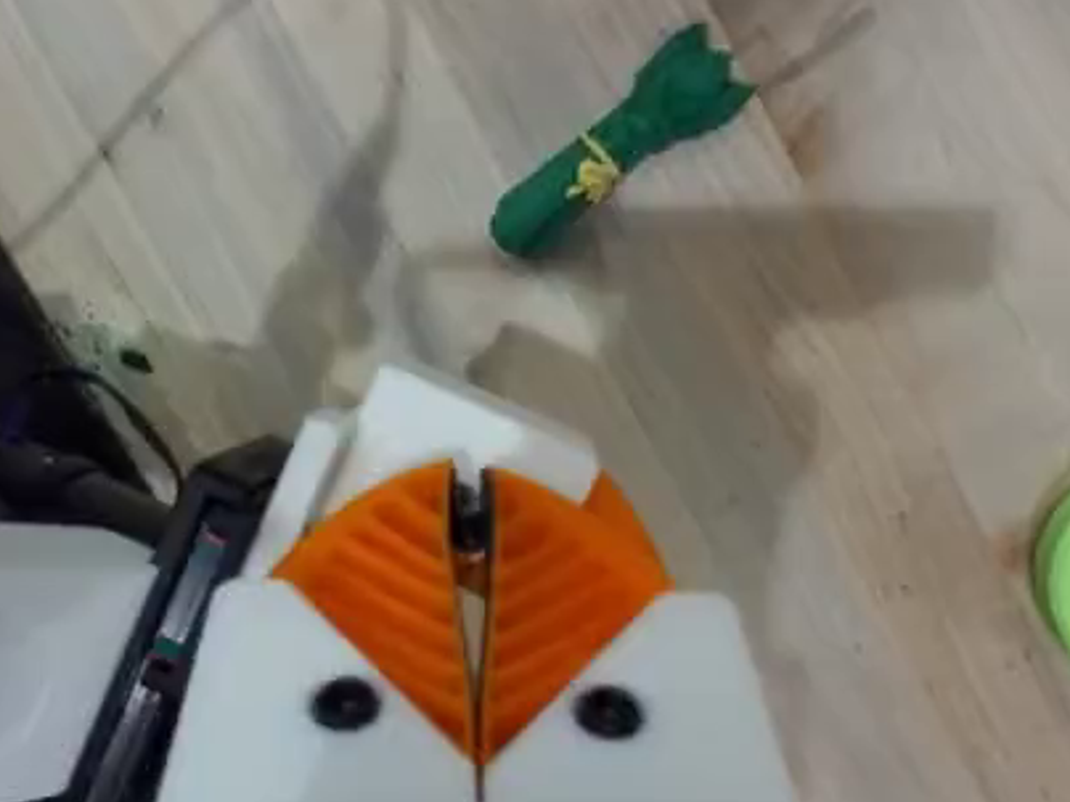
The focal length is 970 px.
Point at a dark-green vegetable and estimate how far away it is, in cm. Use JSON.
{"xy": [615, 144], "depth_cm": 33.5}
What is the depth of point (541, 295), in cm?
37.0
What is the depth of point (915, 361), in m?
0.351
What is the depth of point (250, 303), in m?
0.390
